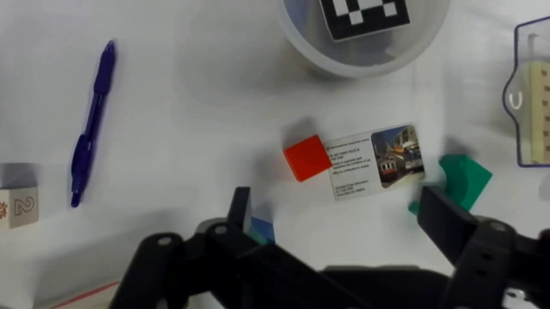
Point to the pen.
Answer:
(92, 124)

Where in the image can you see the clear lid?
[365,56]

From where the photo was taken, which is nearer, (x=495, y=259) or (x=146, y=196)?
(x=495, y=259)

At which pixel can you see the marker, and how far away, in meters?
[365,19], 0.200 meters

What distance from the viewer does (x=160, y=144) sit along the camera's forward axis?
277 mm

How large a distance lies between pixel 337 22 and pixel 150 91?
0.17 metres

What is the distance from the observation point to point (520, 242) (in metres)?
0.11

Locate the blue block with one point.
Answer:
[263, 227]

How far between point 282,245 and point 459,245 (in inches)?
6.61

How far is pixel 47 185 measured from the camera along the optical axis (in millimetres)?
274

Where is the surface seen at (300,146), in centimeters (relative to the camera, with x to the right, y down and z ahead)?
(1.9, -0.9, 25.2)

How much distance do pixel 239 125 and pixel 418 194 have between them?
0.17 m

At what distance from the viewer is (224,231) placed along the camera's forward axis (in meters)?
0.11

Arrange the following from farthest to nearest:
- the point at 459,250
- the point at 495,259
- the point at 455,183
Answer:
the point at 455,183 > the point at 459,250 > the point at 495,259

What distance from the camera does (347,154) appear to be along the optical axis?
27.9 centimetres

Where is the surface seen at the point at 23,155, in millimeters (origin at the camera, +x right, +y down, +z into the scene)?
(-221, -1, 275)

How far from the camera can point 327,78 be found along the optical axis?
0.28 m

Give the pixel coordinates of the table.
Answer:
(194, 98)

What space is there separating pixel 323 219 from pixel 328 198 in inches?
0.77

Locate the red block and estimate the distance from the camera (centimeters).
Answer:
[307,158], 25.1 centimeters

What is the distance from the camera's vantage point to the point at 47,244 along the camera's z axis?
27.1cm

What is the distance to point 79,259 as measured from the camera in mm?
271
